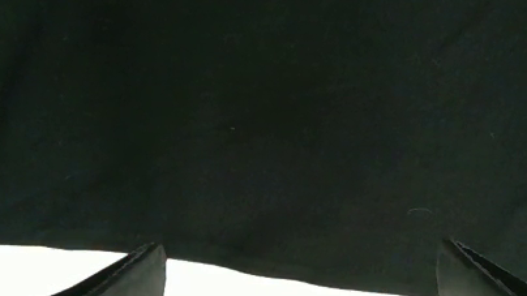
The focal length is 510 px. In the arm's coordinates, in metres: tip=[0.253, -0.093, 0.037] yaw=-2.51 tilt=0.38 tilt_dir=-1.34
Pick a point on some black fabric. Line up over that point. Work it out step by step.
Black fabric: at (307, 80)
Going straight down, the gripper lands at: (287, 206)
Gap right in the image ≈ 0.007 m
Gap up in the image ≈ 0.044 m
Image right, in the arm's axes = (cos(yaw), sin(yaw)) = (cos(-2.51), sin(-2.51)) = (-0.807, -0.590)
Image up, in the arm's axes = (-sin(yaw), cos(yaw)) = (0.590, -0.807)
Move = gap right · image right + gap up · image up = 0.007 · (-0.807, -0.590) + 0.044 · (0.590, -0.807) = (0.020, -0.040) m
Goal = tip + move = (0.253, -0.093) + (0.020, -0.040) = (0.273, -0.133) m
Distance to move = √(0.020² + (-0.040)²) = 0.045 m
Already lined up (within 0.02 m)? 0.045 ≥ 0.02, so no
